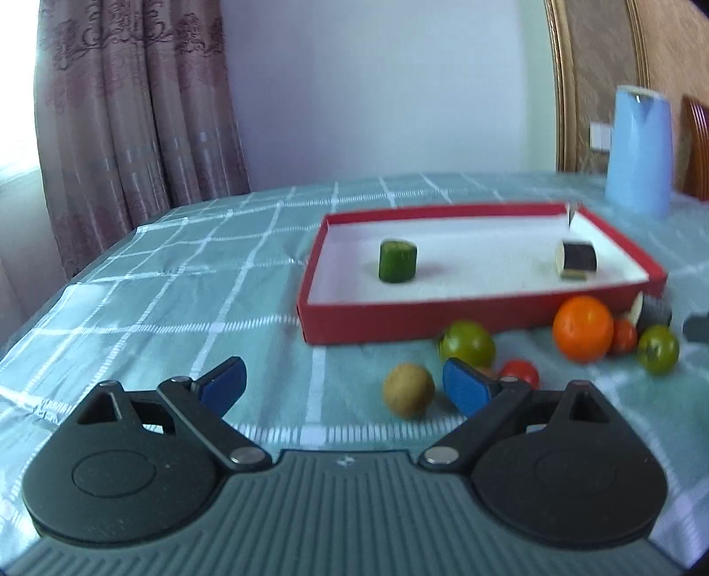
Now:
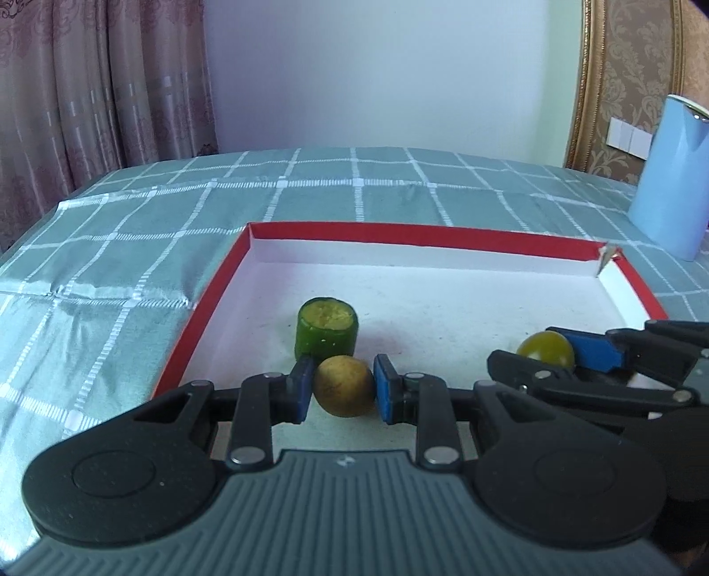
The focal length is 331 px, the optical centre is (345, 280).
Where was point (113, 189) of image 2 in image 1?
[189, 215]
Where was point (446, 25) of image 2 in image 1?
[439, 68]
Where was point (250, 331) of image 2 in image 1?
[343, 267]
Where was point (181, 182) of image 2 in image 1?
[252, 206]
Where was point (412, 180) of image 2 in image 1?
[429, 191]
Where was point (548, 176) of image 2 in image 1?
[537, 178]
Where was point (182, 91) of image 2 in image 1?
[216, 146]
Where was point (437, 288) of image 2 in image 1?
[456, 239]
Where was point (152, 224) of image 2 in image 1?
[241, 230]
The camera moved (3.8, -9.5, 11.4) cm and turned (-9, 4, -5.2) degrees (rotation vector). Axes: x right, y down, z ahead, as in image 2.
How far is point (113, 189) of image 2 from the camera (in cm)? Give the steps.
Match in image 1: (189, 215)
Lens distortion: too large to triangulate
Depth by eye ~ 40.5 cm
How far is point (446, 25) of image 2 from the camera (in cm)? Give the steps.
Match in image 1: (439, 68)
Lens distortion: too large to triangulate
Depth by eye ~ 71.3 cm
